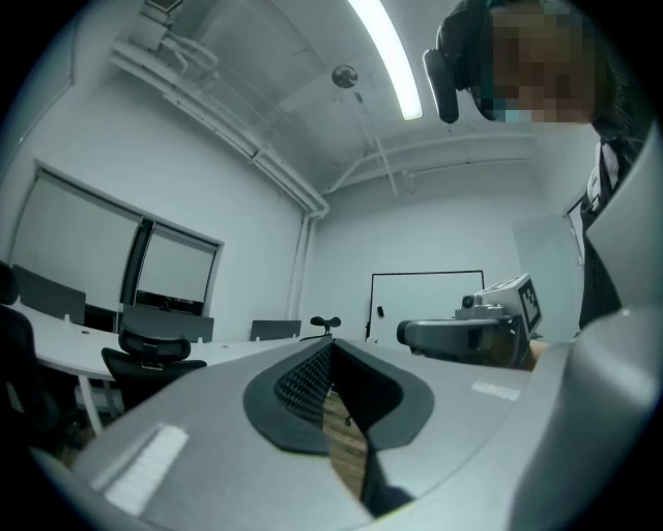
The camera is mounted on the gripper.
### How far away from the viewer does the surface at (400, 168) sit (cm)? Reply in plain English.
The surface at (400, 168) lies at roughly 206.9 cm from the camera.

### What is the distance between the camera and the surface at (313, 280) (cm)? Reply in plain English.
The camera sees the surface at (313, 280) at a depth of 253.6 cm.

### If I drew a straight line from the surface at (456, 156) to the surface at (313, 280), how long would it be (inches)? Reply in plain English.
The 3D distance between the surface at (456, 156) and the surface at (313, 280) comes to 116.8 in.

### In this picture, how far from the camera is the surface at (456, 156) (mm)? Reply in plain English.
The surface at (456, 156) sits 1664 mm from the camera.

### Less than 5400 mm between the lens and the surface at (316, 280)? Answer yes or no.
Yes

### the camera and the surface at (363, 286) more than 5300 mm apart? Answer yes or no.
No

